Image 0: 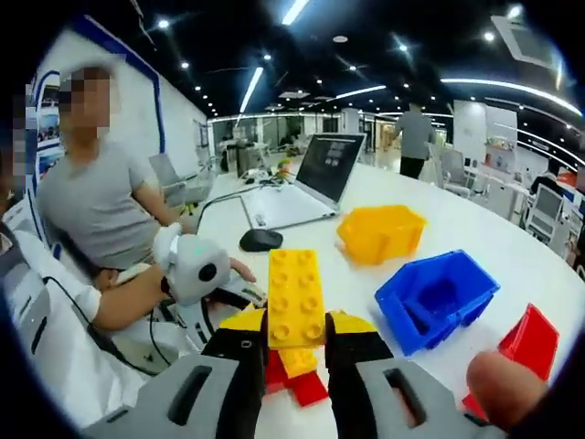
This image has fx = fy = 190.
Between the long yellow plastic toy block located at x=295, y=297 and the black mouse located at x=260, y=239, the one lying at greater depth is the black mouse.
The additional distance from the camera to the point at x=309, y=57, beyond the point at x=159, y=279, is 246 cm.
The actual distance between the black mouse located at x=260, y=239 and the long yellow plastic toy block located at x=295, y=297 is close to 31 cm.
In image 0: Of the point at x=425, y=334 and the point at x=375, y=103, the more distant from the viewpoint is the point at x=375, y=103.
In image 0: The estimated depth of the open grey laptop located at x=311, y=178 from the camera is 71 cm.
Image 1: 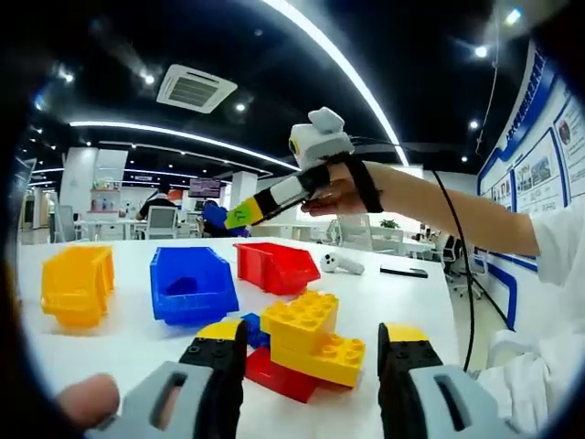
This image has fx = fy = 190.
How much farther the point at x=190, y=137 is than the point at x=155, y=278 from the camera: 280 cm.
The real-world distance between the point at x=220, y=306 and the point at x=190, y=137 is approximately 406 cm.
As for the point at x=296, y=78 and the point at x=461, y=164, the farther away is the point at x=461, y=164.
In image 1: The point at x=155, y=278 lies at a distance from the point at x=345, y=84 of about 278 cm.
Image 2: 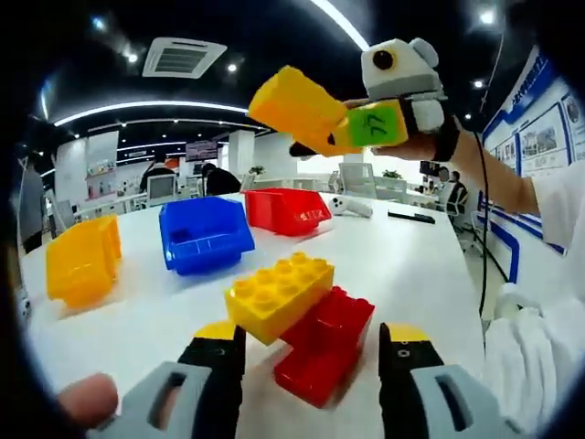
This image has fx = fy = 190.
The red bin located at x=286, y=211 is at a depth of 34 cm.
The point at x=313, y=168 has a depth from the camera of 497 cm.
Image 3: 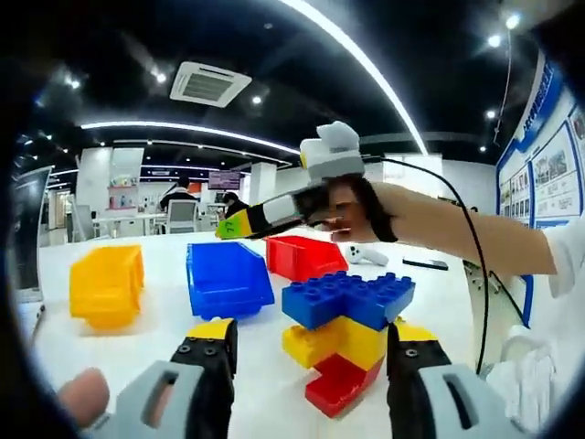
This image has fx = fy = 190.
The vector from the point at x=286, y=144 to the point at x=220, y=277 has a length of 485 cm.
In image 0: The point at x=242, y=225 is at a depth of 53 cm.
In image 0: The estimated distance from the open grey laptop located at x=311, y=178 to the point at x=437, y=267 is 55 cm.
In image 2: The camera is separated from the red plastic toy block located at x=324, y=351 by 9 cm.
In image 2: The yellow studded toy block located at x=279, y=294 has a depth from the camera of 9 cm.
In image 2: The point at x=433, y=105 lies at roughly 9 cm from the camera.
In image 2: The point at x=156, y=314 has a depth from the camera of 13 cm.
